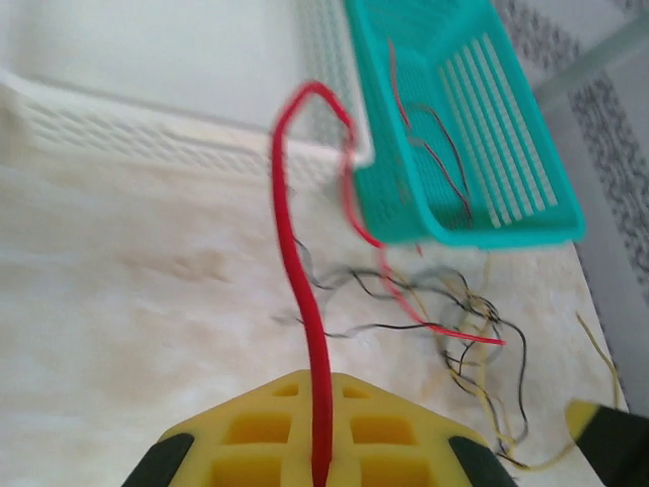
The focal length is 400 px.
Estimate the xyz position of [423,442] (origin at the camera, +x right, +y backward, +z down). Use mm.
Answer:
(17, -62, 31)

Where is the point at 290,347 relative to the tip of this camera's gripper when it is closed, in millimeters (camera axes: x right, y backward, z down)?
(-23, -233, 48)

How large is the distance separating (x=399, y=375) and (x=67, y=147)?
0.330 m

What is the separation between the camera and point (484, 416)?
0.407m

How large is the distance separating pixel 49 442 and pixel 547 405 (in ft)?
1.608

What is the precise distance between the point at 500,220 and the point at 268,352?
0.349 m

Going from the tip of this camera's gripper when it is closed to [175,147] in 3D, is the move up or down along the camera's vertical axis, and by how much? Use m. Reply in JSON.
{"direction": "up", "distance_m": 0.106}

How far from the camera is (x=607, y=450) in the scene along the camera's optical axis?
11.25 inches

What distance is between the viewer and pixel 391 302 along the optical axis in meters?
0.397

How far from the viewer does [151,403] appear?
262mm

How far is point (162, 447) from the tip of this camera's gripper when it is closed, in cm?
4.1

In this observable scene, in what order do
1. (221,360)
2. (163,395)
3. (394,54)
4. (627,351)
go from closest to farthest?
(163,395)
(221,360)
(394,54)
(627,351)

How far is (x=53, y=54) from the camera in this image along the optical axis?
0.306 m

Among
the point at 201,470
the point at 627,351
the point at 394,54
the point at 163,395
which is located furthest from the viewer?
the point at 627,351

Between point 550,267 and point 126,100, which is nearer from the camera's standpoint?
point 126,100

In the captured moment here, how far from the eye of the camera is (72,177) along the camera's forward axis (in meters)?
0.286

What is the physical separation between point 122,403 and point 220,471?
0.766ft

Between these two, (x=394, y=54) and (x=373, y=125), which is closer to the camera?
(x=373, y=125)

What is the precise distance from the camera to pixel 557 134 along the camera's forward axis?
75.2cm

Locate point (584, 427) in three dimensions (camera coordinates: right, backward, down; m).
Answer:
(0.207, -0.306, 0.140)

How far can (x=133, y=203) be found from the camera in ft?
0.991

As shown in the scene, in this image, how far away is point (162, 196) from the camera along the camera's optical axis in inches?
12.43

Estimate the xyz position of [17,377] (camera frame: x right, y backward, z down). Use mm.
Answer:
(-177, -232, 77)

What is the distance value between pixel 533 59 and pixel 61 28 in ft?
2.383

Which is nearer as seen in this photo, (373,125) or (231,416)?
(231,416)

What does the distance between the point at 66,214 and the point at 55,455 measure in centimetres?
15.3

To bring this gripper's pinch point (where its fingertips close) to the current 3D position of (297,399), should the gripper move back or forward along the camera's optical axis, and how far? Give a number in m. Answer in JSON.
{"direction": "back", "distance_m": 0.017}
